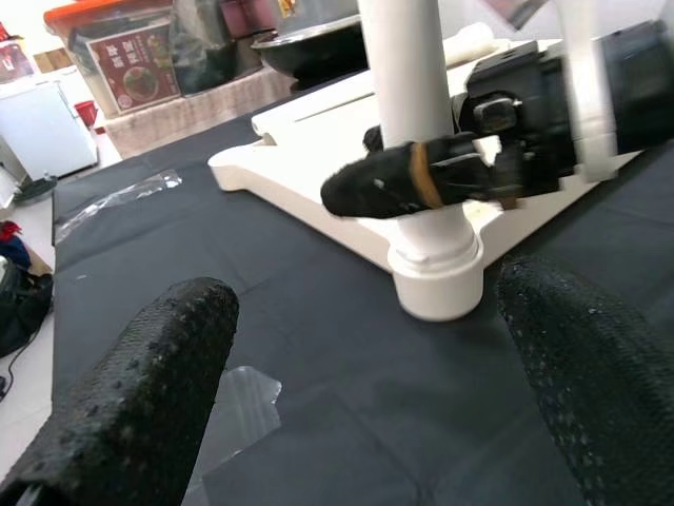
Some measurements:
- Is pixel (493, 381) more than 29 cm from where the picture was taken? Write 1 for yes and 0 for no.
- 0
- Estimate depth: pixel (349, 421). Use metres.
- 0.225 m.
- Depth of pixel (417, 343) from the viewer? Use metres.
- 0.257 m.
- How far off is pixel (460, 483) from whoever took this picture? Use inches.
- 7.3 in.
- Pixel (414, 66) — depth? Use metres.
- 0.178 m.
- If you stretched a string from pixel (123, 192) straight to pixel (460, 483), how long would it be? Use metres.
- 0.580 m.
